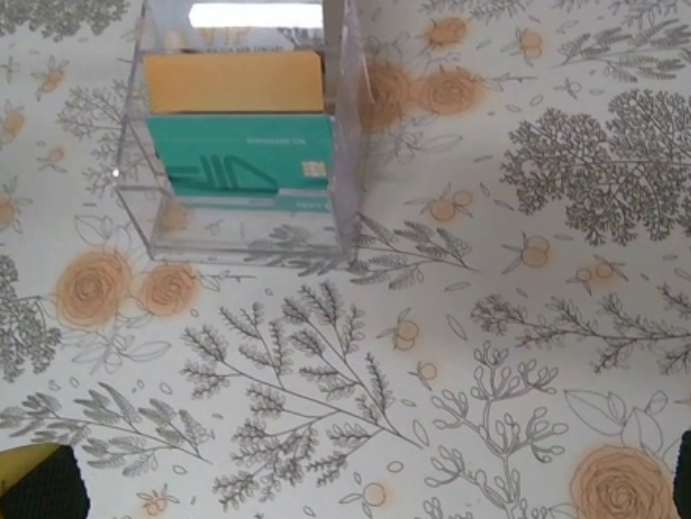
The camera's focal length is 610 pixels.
sensor-to-spot at pixel (163, 233) distance (cm): 31
camera range to the spot at pixel (454, 229) (cm): 28
camera distance the spot at pixel (382, 50) minus the spot at pixel (385, 382) (cm): 6
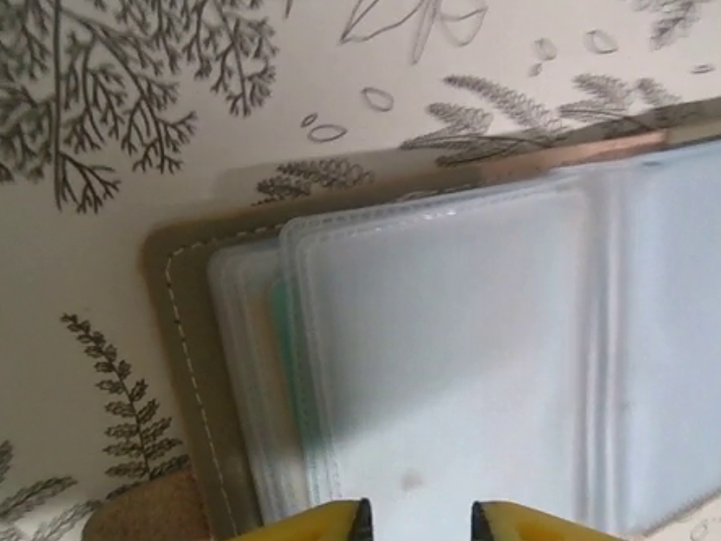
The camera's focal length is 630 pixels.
sensor-to-spot at pixel (109, 239) distance (cm): 9
camera range to the spot at pixel (289, 436) (cm): 11
